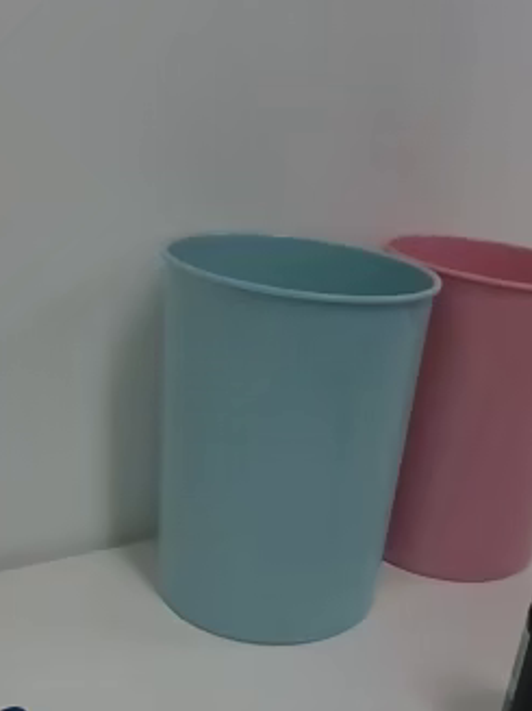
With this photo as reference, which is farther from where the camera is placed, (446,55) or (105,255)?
(446,55)

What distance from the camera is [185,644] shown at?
19.40 inches

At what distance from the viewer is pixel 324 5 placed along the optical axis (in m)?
0.58

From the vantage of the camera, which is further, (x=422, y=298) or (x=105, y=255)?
(x=105, y=255)

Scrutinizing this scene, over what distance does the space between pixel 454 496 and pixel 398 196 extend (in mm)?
229

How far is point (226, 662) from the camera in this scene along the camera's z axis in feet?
1.57

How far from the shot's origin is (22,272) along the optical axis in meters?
0.53

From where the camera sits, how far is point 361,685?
0.47 meters

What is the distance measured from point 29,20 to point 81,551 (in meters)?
0.32

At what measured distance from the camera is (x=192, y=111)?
1.815 ft

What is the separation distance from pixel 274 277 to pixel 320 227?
0.201 ft

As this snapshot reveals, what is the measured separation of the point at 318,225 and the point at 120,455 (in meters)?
0.21

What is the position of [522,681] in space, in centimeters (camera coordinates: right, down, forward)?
(12.2, 15.5, 38.2)

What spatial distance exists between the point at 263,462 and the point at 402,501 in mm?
166

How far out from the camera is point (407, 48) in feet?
2.04

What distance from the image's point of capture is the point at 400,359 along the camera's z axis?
46.9 centimetres

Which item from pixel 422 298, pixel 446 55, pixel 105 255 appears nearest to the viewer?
pixel 422 298

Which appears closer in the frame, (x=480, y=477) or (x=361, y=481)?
(x=361, y=481)

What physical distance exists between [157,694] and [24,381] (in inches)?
8.24

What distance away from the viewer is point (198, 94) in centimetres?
55.2

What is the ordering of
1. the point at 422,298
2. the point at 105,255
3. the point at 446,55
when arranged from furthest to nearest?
the point at 446,55
the point at 105,255
the point at 422,298

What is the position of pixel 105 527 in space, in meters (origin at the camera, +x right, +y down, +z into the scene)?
(-0.111, 0.120, 0.597)

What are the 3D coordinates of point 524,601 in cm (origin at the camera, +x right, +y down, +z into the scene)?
(18.2, 17.2, 57.2)
